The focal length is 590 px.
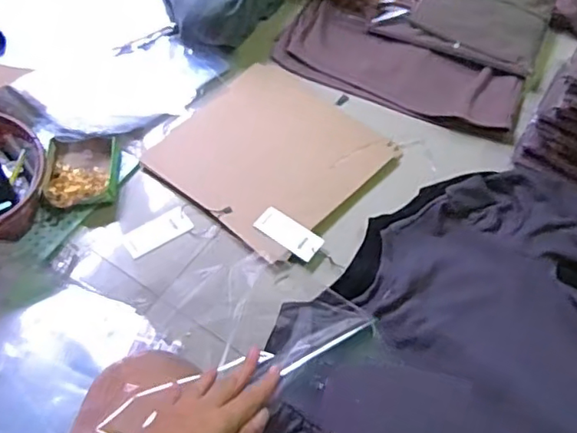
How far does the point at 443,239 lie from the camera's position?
0.781 meters

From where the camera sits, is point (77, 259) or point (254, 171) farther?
point (254, 171)

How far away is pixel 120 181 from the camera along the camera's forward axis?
811 millimetres

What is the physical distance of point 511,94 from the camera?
957mm

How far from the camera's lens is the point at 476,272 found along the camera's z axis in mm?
757

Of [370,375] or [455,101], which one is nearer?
[370,375]

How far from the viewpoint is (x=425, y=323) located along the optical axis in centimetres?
70.7

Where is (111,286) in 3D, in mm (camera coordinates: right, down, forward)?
(-218, 86, 723)

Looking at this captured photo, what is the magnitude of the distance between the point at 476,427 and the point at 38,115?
27.69 inches

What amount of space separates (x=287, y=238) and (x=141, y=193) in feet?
0.691

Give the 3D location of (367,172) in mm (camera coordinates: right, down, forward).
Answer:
(112, -63, 836)

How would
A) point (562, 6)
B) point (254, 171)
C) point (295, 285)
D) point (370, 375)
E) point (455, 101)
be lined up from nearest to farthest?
point (370, 375), point (295, 285), point (254, 171), point (455, 101), point (562, 6)

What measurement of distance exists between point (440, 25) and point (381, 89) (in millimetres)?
174

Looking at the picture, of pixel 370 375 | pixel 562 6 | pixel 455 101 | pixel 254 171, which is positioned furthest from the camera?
pixel 562 6

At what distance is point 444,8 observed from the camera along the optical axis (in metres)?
1.028

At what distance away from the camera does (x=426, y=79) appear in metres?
0.957

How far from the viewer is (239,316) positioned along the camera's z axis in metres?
0.719

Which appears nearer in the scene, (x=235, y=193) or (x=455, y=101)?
(x=235, y=193)

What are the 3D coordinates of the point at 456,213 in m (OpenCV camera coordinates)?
(0.228, -0.004, 0.797)

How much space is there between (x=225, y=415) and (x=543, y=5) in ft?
3.122

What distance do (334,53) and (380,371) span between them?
549mm

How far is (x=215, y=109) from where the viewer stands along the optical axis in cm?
90.2

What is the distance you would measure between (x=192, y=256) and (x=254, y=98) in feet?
0.964
